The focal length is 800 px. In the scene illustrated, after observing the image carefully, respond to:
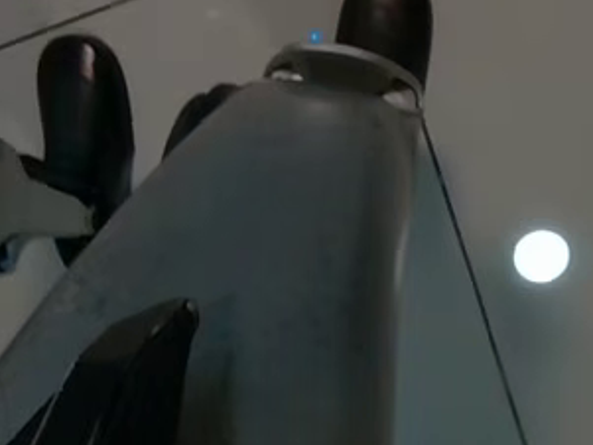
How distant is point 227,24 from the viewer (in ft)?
2.290

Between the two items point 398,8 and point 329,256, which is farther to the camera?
point 398,8

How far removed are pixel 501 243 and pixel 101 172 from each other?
35.4 cm

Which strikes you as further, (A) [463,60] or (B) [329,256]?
(A) [463,60]

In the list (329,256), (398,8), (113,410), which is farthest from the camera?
(398,8)

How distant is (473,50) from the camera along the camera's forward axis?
67.1 cm

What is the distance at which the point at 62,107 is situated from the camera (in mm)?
678

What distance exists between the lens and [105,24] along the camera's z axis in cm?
71.8

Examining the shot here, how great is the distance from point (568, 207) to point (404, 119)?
1.470 feet

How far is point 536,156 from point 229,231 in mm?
565

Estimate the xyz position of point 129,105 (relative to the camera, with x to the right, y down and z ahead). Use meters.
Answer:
(-0.145, -0.103, 0.714)

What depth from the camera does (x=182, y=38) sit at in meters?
0.709

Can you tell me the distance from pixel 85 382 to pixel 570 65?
64.9 centimetres

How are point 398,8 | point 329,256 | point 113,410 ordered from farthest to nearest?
point 398,8, point 329,256, point 113,410

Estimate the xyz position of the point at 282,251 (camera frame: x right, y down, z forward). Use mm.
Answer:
(-3, 6, 172)

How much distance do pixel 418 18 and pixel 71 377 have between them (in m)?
0.591

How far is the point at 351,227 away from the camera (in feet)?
0.621

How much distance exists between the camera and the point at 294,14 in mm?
686

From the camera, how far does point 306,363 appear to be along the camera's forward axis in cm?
14.9

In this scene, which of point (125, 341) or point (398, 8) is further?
point (398, 8)

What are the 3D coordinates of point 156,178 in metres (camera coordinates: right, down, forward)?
(-0.037, -0.012, 0.215)

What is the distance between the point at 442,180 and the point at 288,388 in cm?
58.9

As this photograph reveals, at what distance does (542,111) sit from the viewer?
2.228ft
